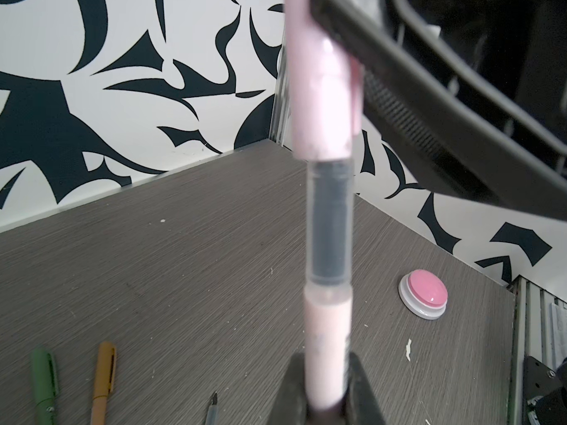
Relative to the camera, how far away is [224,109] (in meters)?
0.703

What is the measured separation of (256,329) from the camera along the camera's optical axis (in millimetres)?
403

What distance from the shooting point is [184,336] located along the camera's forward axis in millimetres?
385

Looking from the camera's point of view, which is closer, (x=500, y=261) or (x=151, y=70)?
(x=151, y=70)

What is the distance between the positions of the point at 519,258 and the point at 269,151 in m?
0.653

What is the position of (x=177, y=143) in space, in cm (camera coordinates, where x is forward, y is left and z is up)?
(65.3, 22.7, 14.3)

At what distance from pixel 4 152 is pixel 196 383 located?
41.1 centimetres

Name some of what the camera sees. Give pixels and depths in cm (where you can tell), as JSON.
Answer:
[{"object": "pale pink cap", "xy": [319, 102]}, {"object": "pink push button", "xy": [423, 295], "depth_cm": 45.2}, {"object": "capped orange-brown pen", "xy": [100, 401], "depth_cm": 31.6}, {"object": "capped green pen", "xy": [44, 405], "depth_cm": 31.0}]

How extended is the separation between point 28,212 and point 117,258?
0.600 ft

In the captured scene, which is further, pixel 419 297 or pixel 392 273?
pixel 392 273

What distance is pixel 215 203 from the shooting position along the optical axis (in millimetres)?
588

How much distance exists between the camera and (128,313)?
1.308 ft

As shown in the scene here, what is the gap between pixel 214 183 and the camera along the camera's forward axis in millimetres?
636

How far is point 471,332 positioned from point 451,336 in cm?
4.5

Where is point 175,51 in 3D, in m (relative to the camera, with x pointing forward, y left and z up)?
(0.556, 0.196, 0.282)

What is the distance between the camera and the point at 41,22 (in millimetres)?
416

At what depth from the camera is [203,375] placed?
354 millimetres
